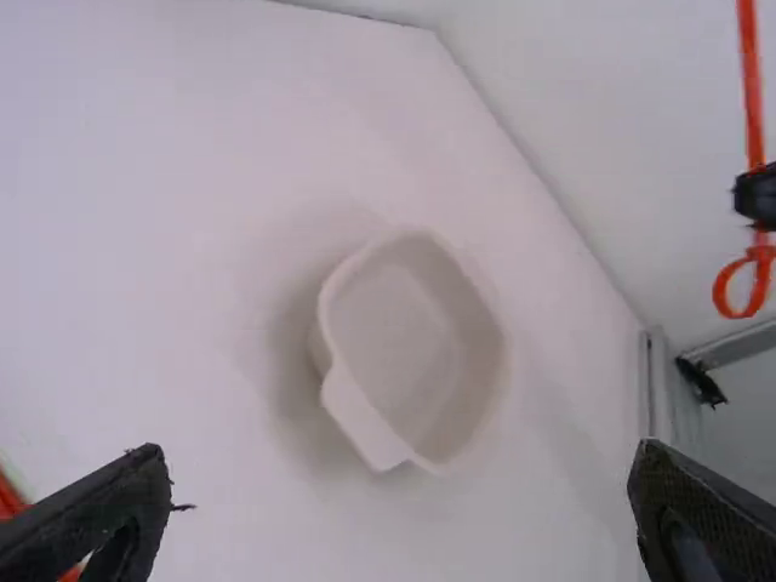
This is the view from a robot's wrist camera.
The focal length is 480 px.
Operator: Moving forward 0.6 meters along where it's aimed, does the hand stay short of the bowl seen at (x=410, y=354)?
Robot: Nope
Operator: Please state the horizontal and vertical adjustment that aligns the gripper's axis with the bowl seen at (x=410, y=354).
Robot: Right: 0.009 meters, down: 0.127 meters
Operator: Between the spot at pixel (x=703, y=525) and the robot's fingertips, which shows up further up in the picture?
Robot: The robot's fingertips
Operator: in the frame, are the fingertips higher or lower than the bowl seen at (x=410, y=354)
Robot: Lower
